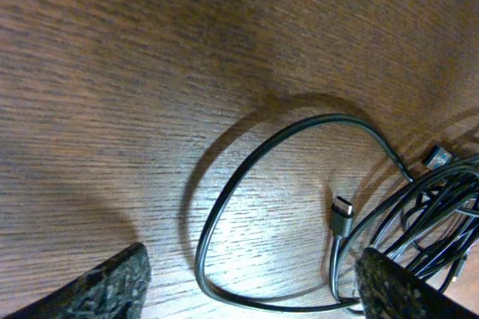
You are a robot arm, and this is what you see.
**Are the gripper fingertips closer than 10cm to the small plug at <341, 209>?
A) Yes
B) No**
A)

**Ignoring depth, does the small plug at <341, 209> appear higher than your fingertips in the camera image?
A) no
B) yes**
B)

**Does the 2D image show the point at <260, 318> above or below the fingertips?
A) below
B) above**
A)

